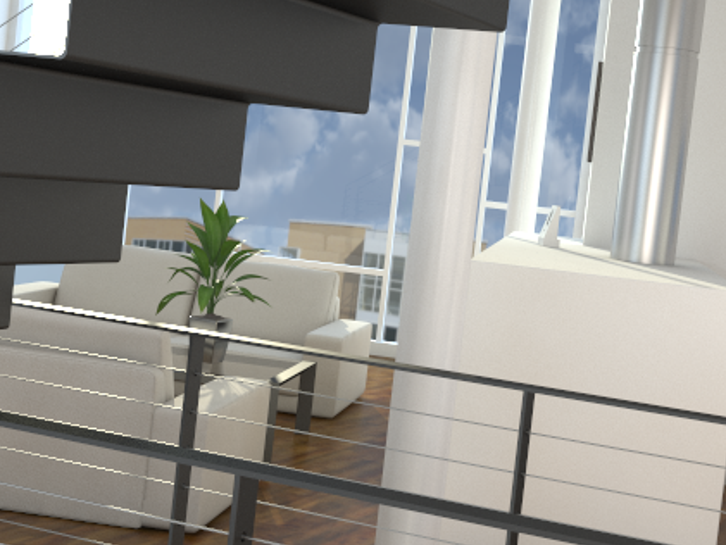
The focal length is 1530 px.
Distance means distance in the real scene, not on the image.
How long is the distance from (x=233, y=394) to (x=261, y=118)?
171 inches

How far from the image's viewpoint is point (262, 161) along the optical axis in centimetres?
873

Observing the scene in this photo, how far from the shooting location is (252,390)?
4.71 m

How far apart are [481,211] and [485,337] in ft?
14.6

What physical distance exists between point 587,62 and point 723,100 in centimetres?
268

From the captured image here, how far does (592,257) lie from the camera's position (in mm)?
5067

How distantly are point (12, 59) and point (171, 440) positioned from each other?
2.25 m

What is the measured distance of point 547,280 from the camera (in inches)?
162

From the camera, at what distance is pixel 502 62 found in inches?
335

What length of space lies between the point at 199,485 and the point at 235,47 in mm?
2138

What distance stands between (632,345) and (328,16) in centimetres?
182

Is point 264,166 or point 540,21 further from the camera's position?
point 264,166

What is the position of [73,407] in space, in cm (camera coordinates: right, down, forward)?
(-80, 37, 426)

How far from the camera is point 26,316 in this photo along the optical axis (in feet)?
14.2

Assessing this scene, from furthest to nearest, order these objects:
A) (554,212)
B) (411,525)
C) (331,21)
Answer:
(554,212)
(411,525)
(331,21)

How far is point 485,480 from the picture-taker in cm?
416

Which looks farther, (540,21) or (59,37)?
(59,37)

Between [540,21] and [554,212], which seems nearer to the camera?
[554,212]

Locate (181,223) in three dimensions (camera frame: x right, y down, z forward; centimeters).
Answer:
(-104, -28, 883)

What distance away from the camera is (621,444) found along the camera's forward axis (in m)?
4.11

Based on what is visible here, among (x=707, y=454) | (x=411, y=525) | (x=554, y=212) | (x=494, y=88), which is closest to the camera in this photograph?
(x=411, y=525)

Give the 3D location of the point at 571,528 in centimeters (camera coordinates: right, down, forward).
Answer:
(22, 27, 164)

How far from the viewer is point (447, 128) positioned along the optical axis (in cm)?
342
